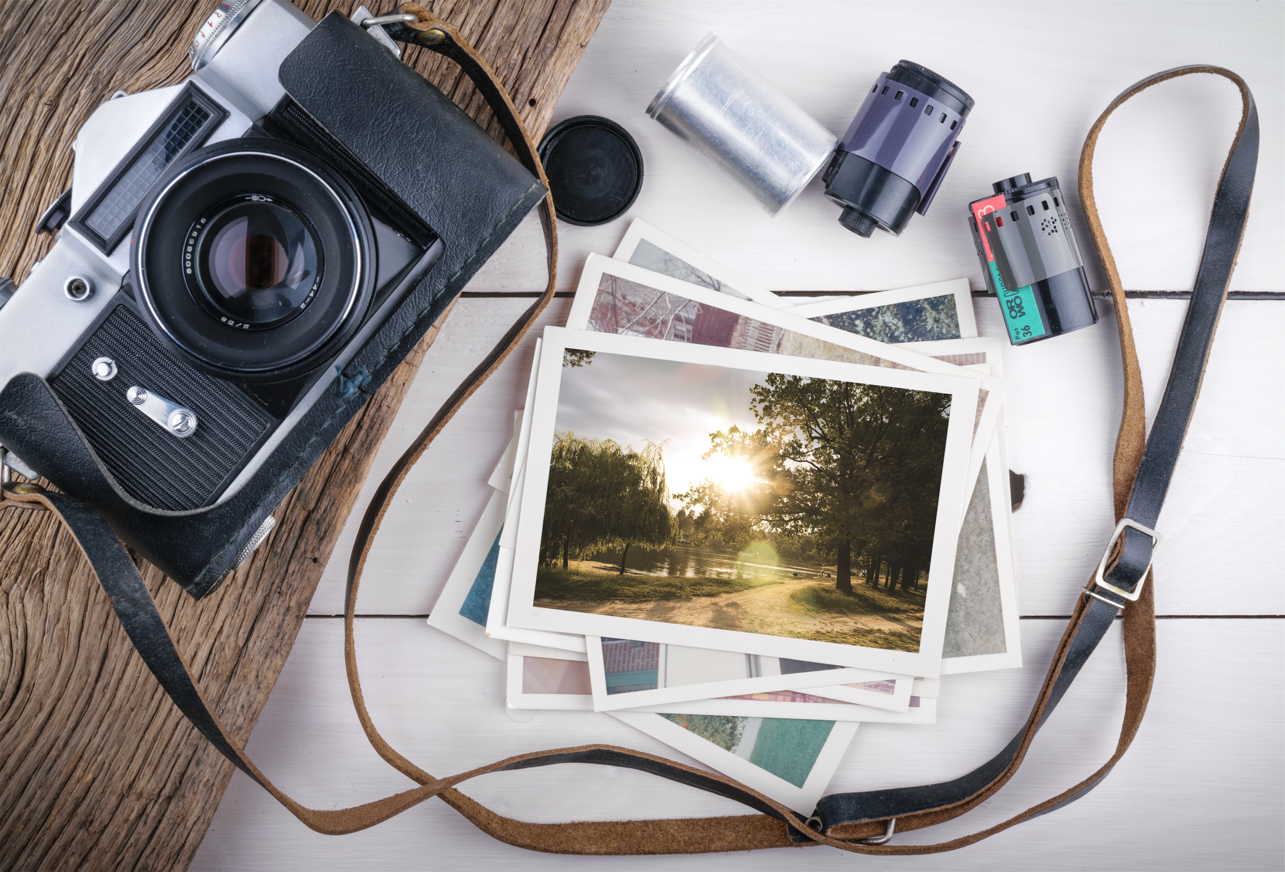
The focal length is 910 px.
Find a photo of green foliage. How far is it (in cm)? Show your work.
Position in the image: (743, 500)
Edge pixels: (550, 476), (936, 523)
Span in the image = sqrt((936 - 550)^2 + (523 - 476)^2) = 389 px
Real span: about 12.3 cm
Distance from the camera = focal length * real span / span in the image = 910 * 12.3 / 389 = 28.8 cm
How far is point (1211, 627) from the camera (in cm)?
30.1
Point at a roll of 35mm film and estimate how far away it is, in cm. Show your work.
Position in the image: (1032, 260)
Edge pixels: (1005, 179), (1056, 335)
Span in the image = sqrt((1056 - 1005)^2 + (335 - 179)^2) = 164 px
Real span: about 4.9 cm
Distance from the camera = focal length * real span / span in the image = 910 * 4.9 / 164 = 27.2 cm
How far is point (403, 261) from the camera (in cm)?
22.9
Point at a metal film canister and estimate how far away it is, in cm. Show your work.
Position in the image: (743, 125)
Edge pixels: (674, 71), (811, 179)
Span in the image = sqrt((811 - 674)^2 + (179 - 71)^2) = 174 px
Real span: about 5.1 cm
Distance from the camera = focal length * real span / span in the image = 910 * 5.1 / 174 = 26.7 cm
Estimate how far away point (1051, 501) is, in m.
0.30
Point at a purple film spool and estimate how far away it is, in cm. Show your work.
Position in the image: (897, 149)
Edge pixels: (852, 231), (937, 75)
Span in the image = sqrt((937 - 852)^2 + (231 - 75)^2) = 178 px
Real span: about 5.1 cm
Distance from the camera = focal length * real span / span in the image = 910 * 5.1 / 178 = 26.1 cm
